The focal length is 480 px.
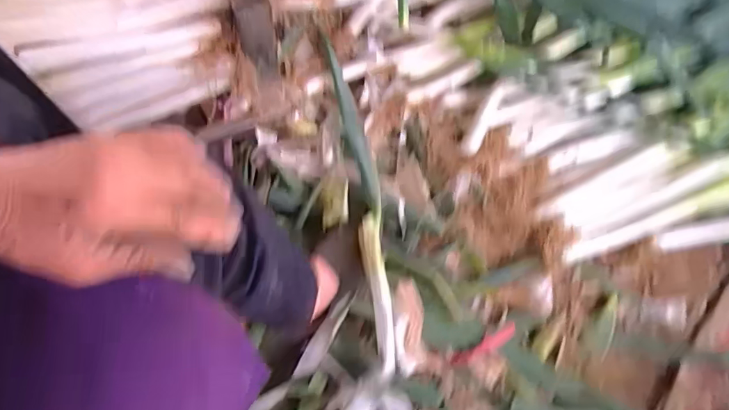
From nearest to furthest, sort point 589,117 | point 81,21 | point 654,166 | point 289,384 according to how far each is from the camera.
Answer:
point 81,21, point 289,384, point 654,166, point 589,117

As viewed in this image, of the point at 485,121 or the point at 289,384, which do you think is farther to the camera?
the point at 485,121

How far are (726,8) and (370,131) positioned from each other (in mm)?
655

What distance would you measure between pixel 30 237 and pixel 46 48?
33.7 cm

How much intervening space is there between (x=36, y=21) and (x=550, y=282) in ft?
2.420

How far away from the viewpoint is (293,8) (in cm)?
87.0

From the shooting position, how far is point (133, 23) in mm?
546

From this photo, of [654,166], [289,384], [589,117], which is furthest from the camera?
[589,117]

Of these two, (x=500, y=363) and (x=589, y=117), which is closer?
(x=500, y=363)

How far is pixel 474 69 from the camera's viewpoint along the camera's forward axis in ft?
2.857

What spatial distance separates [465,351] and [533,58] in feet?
1.730

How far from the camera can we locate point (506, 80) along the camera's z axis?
86.9 centimetres

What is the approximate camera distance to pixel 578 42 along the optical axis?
850 millimetres

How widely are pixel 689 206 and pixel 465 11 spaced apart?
0.508 m

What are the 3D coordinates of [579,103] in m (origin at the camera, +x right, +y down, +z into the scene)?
(0.383, -0.181, 0.863)

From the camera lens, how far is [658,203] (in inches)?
30.29

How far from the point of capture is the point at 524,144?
2.679ft

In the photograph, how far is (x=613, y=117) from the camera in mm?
842

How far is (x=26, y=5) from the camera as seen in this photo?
0.504 meters

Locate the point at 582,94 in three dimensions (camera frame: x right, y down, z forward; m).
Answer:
(0.388, -0.196, 0.860)

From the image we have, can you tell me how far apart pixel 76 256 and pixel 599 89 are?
853 millimetres

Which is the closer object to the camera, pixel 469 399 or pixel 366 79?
pixel 469 399

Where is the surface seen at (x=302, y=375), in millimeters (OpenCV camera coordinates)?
(-87, 238, 673)
